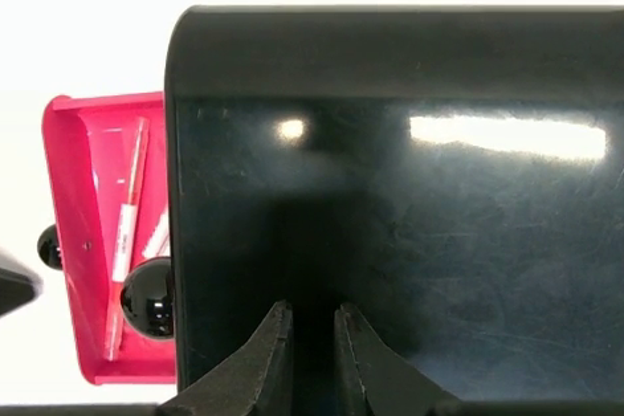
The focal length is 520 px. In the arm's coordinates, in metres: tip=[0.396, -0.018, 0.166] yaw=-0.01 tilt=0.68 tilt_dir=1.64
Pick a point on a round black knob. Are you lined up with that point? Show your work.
Round black knob: pixel (147, 286)
Where the gripper would land if lowered straight down: (314, 311)
Error right in the picture: about -0.059 m
Error up in the picture: about -0.001 m
Picture right, in the arm's axes = (cos(yaw), sin(yaw)) = (cos(-0.01), sin(-0.01)) = (1.000, -0.010)
Picture up, in the arm's axes = (-sin(yaw), cos(yaw)) = (0.010, 1.000)
Move = error right * picture right + error up * picture up = -0.059 * (1.000, -0.010) + (-0.001) * (0.010, 1.000) = (-0.059, 0.000) m
New position = tip + move = (0.396, -0.018) + (-0.059, 0.000) = (0.337, -0.018) m
Length of the move = sqrt((-0.059)^2 + 0.000^2) = 0.059 m
Lined up (within 0.02 m)? 0.059 >= 0.02, so no
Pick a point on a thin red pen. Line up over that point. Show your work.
Thin red pen: pixel (123, 249)
Where the gripper would land if lowered straight down: (314, 311)
Error right in the picture: about -0.133 m
Error up in the picture: about -0.018 m (as if seen from straight overhead; perspective puts the point's pixel above the landing spot)
Picture right, in the arm's axes = (cos(yaw), sin(yaw)) = (cos(-0.01), sin(-0.01)) = (1.000, -0.010)
Picture up, in the arm's axes = (-sin(yaw), cos(yaw)) = (0.010, 1.000)
Move = error right * picture right + error up * picture up = -0.133 * (1.000, -0.010) + (-0.018) * (0.010, 1.000) = (-0.133, -0.017) m
New position = tip + move = (0.396, -0.018) + (-0.133, -0.017) = (0.263, -0.035) m
Length of the move = sqrt((-0.133)^2 + (-0.017)^2) = 0.134 m
Lined up to begin with (within 0.02 m)? 0.134 >= 0.02, so no
